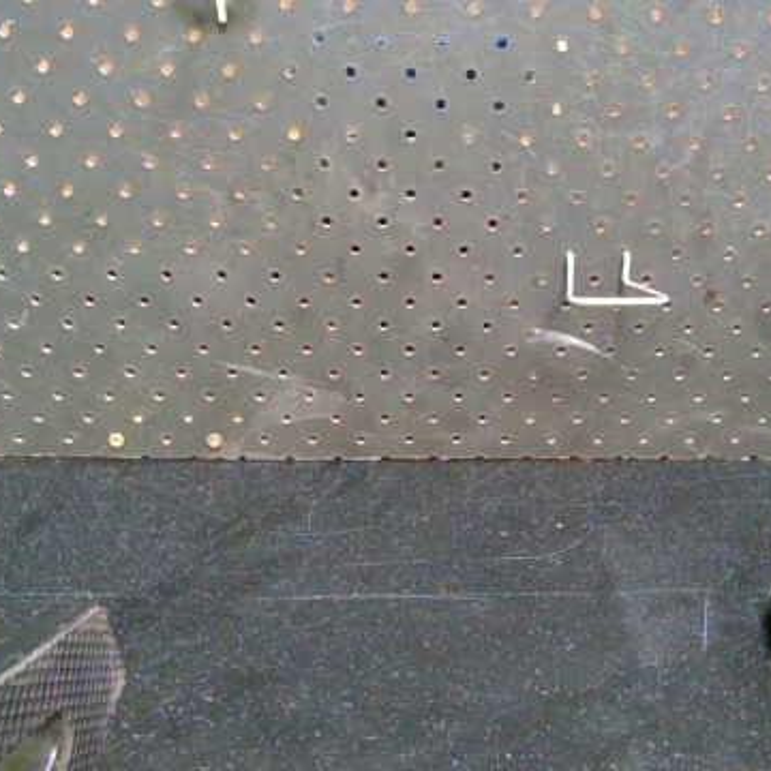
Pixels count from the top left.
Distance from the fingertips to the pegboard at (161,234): twenty-eight centimetres.
